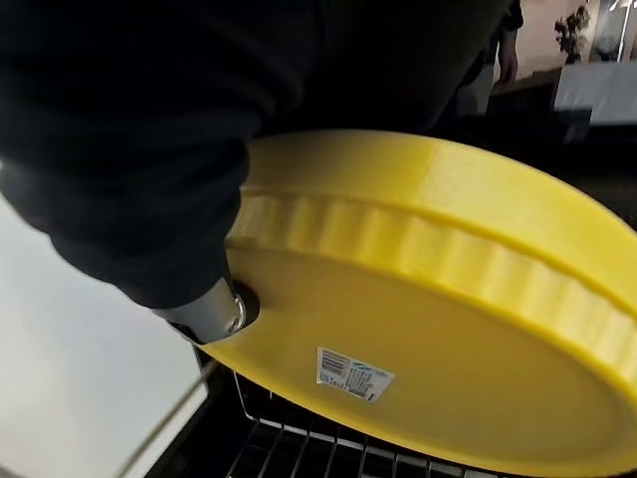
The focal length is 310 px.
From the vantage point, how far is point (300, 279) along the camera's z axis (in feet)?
0.36

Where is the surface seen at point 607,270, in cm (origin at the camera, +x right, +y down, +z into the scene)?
(6.5, 0.3, 6.6)

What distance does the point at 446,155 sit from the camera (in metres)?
0.07

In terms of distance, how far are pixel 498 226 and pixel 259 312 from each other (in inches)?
4.05

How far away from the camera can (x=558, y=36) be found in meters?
0.11

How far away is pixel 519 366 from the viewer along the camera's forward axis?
100mm

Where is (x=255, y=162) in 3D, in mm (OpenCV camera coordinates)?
(-13, -25, 86)

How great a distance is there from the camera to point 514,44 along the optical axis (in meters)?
0.12

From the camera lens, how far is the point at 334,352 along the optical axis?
0.15m

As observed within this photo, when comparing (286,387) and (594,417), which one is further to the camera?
(286,387)

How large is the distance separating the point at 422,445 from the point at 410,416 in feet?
0.11

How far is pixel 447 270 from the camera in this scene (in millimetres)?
66

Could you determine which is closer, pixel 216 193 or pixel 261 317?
pixel 216 193

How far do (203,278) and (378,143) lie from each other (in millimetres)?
54

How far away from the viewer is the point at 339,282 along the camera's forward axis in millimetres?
102

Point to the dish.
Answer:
(418, 328)

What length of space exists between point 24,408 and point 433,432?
0.44 metres

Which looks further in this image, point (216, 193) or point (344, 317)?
point (344, 317)
